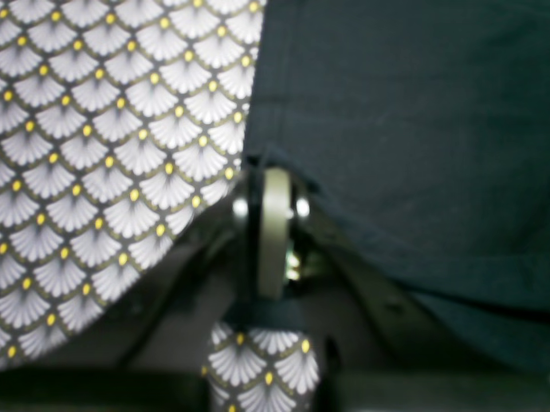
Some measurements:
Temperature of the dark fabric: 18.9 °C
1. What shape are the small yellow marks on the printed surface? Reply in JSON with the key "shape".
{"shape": "round"}
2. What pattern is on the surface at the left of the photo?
It has a repeating pattern of white fan or scallop shapes with yellow dots on a dark background.
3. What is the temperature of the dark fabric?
The dark fabric's temperature is 18.9 °C.
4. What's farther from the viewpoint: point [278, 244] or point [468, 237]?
Point [468, 237]
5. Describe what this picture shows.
A blurry dark gripper is held over a plain dark fabric lying on a surface with a repeating fan print.
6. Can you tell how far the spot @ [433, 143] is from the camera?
20.1 cm
